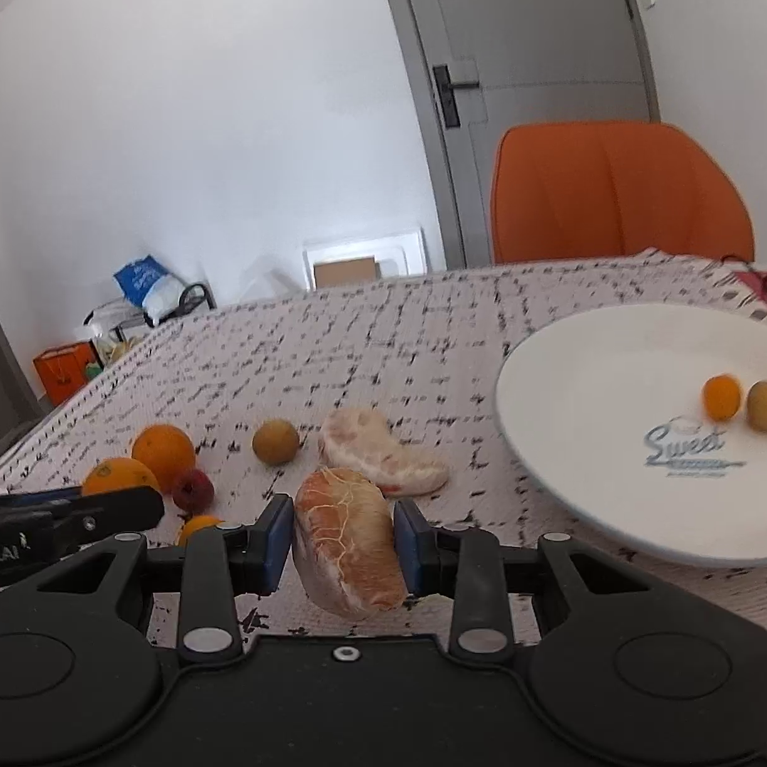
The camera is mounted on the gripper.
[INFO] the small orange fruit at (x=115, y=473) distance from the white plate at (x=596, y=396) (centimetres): 24.7
